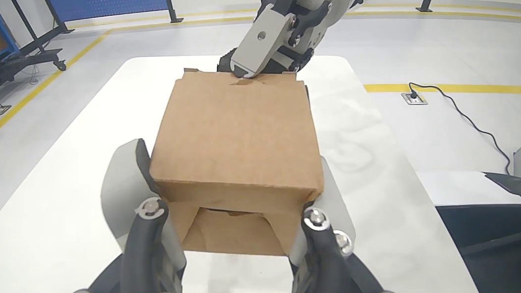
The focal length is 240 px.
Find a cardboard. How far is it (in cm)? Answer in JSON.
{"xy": [237, 166], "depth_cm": 10.3}
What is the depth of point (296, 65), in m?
0.213
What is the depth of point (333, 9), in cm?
19.4
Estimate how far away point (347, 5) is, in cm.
20.1
